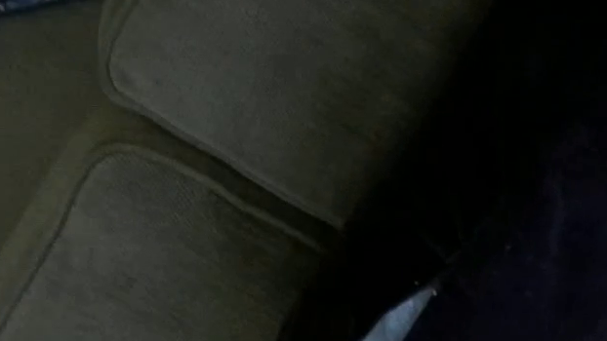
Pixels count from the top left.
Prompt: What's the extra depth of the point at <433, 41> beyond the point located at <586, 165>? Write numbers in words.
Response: Twelve centimetres

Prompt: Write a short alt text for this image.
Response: Dimly lit cushion-like fabric panels with rounded corners beside a dark area.

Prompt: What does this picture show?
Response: It is a dim, tilted close-up of two greyish-brown padded fabric shapes with seamed edges, next to a very dark area on the right.

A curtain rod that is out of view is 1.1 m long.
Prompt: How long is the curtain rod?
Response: 1.1 m

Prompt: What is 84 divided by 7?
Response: 84 divided by 7 is 12.

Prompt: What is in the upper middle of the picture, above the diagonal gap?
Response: A padded, cushion-like fabric panel

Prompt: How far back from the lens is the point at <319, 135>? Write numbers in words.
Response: Fifty centimetres

